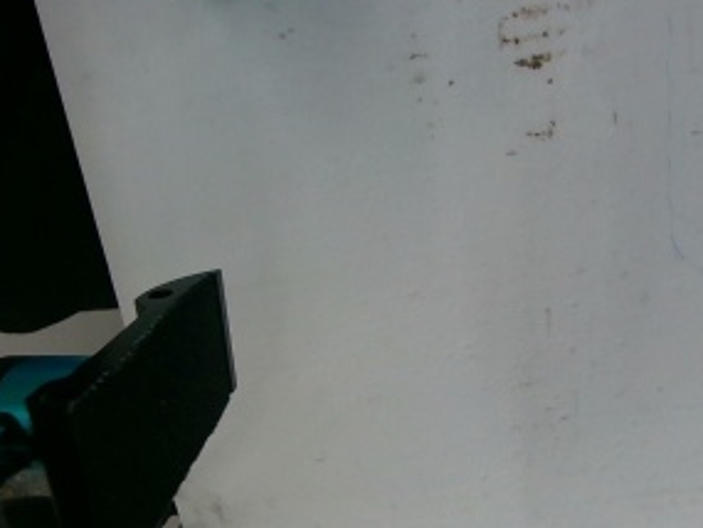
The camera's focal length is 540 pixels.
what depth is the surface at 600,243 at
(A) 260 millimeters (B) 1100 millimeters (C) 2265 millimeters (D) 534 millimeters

A

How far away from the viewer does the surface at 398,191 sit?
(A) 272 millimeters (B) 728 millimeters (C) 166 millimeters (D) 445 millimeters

A

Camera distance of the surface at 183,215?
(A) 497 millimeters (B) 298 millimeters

B

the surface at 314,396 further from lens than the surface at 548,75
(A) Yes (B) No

A

